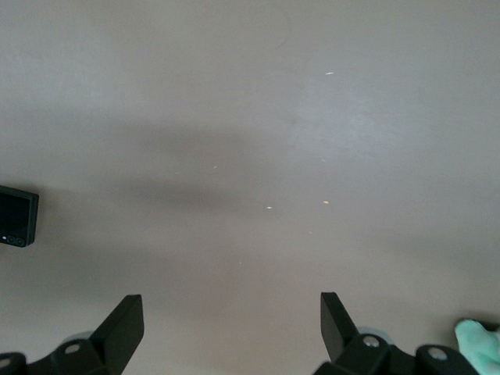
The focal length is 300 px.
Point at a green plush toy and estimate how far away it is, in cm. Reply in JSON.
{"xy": [478, 340], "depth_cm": 43.1}
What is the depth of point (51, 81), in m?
0.411
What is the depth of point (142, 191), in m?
0.439
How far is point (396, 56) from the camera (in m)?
0.391
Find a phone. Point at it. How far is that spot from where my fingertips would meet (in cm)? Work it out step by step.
Where the fingertips would meet: at (232, 298), depth: about 16.4 cm
Phone: at (16, 216), depth: about 43.6 cm
Forward = object depth - fingertip depth = 43.6 - 16.4 = 27.2 cm
Right of the fingertips: about -33.2 cm
Down from the fingertips: about -2.0 cm
Total distance = sqrt(forward^2 + right^2 + down^2) = sqrt(27.2^2 + (-33.2)^2 + (-2.0)^2) = 43.0 cm
